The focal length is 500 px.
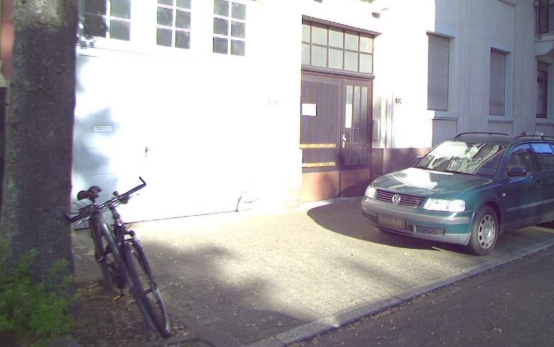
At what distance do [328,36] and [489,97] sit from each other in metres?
6.01

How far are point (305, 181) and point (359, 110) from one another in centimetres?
205

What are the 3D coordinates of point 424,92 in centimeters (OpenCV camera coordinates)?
(341, -179, 1117)

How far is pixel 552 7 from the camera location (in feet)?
46.9

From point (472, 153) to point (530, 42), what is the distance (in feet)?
28.5

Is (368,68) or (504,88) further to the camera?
(504,88)

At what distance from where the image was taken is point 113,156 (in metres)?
7.37

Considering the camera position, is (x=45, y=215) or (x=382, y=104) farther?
(x=382, y=104)

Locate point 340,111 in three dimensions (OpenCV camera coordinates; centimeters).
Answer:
(130, -121, 996)

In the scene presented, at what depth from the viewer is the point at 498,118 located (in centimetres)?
1349

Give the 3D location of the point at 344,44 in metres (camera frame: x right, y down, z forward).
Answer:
(1.37, -2.52, 9.93)

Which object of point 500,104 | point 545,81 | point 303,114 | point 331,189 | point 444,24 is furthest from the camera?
point 545,81

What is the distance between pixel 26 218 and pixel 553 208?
23.7 feet

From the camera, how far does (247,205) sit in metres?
8.80

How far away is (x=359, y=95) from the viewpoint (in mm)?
10404

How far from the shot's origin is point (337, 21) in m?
9.55

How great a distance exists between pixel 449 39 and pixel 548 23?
21.6 feet

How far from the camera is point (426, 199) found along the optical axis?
604 centimetres

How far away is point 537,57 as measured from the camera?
14.8 meters

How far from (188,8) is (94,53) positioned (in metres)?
1.66

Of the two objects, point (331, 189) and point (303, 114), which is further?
point (331, 189)

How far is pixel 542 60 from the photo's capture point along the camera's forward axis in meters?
15.6

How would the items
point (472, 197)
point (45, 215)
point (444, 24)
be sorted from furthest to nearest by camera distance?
1. point (444, 24)
2. point (45, 215)
3. point (472, 197)
